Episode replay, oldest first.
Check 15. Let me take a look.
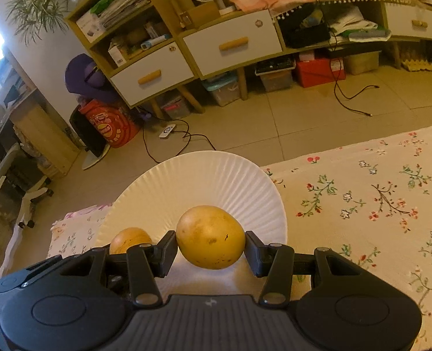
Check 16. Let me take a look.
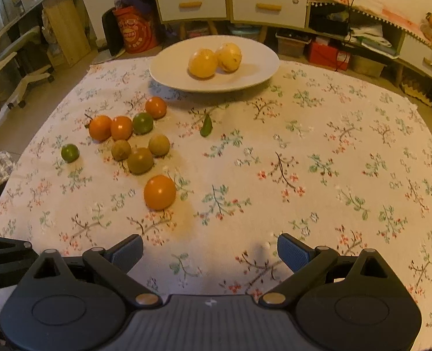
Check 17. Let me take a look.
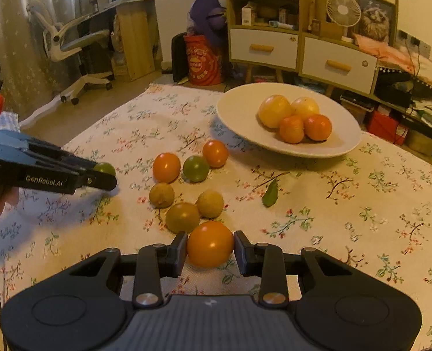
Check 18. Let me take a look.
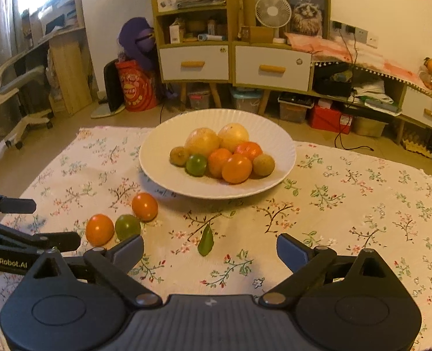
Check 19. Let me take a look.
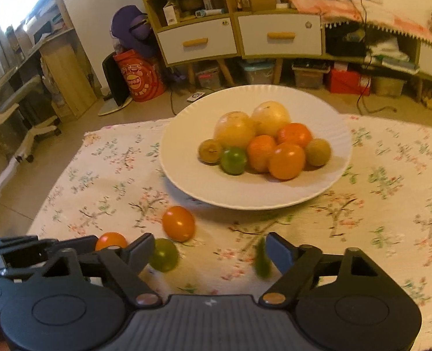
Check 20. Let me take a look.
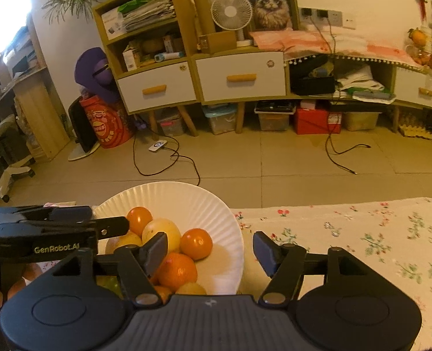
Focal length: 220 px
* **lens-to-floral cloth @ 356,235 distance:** 20.3 cm
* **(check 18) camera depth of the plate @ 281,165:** 25.8 cm
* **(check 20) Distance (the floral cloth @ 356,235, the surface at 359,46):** 89.6 cm
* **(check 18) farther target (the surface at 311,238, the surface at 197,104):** the surface at 197,104
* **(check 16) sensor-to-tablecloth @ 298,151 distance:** 24.1 cm
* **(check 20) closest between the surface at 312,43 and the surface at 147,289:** the surface at 147,289
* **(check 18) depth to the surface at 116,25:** 112.9 cm
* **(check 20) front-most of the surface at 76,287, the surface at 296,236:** the surface at 76,287
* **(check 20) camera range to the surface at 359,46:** 64.7 cm
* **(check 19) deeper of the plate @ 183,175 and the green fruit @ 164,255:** the plate
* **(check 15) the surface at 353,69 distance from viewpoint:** 76.4 cm
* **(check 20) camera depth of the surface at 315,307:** 4.8 cm
